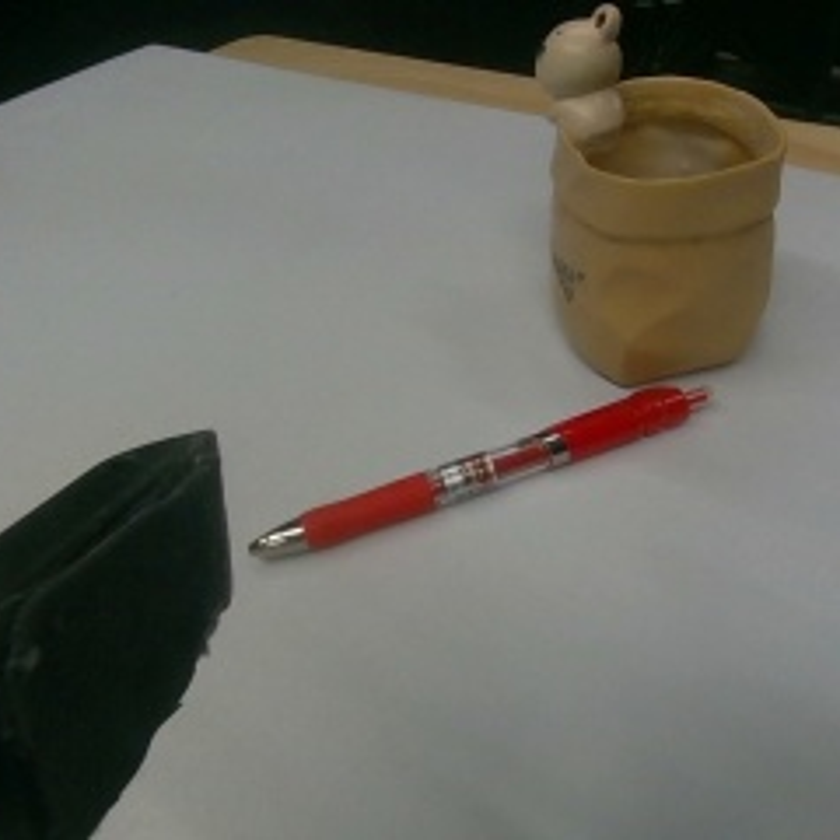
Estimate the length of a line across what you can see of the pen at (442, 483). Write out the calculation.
Physical size ≈ 14.9 cm
Edges: (250, 552), (706, 391)
Apparent size = √((706 - 250)² + (552 - 391)²) = 484 px
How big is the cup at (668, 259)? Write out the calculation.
Physical size ≈ 10.3 cm
Edges: (668, 78), (668, 376)
Apparent size = 376 - 78 = 298 px
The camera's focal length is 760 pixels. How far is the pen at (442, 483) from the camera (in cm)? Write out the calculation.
Depth = focal length · physical size / apparent size = 760 · 14.9 / 484 = 23.4 cm
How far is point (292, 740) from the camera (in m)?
0.183
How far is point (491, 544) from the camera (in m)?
0.222
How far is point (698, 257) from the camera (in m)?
0.224
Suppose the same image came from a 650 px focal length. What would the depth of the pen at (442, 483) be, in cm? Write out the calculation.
Depth = focal length · physical size / apparent size = 650 · 14.9 / 484 = 20.0 cm
